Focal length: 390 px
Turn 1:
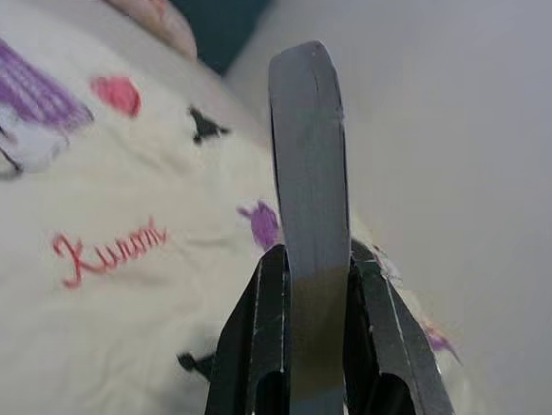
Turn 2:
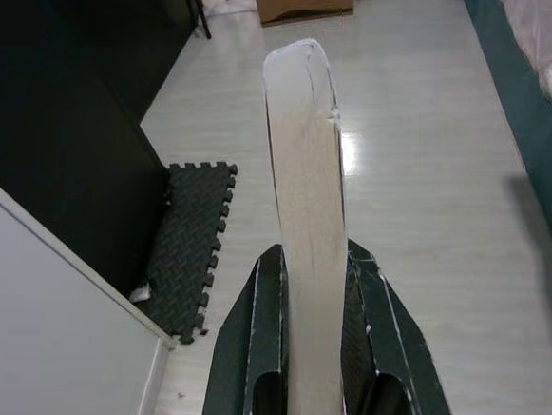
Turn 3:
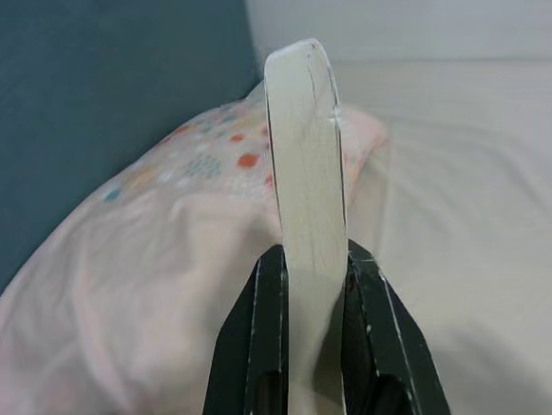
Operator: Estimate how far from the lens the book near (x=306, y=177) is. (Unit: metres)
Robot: About 0.090 meters
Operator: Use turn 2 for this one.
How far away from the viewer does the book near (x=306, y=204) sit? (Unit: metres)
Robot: About 0.081 meters
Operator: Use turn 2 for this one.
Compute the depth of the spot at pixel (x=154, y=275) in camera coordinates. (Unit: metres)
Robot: About 0.977 meters
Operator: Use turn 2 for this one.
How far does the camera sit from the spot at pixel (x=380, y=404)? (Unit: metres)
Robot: About 0.067 meters
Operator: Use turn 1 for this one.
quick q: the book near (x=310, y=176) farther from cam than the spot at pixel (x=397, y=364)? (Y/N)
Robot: Y
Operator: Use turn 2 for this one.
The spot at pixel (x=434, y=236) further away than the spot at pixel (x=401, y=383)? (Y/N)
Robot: Y
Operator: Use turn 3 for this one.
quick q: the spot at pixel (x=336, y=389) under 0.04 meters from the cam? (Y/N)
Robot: N
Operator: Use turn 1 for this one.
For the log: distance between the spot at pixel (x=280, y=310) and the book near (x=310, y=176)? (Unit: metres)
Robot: About 0.030 meters
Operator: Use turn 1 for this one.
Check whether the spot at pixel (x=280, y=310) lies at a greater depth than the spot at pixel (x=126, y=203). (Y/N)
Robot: N
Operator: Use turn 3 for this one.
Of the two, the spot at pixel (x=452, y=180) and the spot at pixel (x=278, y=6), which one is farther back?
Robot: The spot at pixel (x=278, y=6)
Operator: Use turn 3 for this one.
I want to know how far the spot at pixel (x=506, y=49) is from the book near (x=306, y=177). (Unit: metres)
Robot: About 0.973 meters
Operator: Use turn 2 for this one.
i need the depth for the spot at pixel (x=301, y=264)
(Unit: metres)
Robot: About 0.080 meters
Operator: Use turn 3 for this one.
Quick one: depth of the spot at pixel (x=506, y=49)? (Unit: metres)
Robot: About 0.852 meters
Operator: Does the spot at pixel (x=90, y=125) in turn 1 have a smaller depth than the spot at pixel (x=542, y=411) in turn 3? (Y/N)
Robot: N
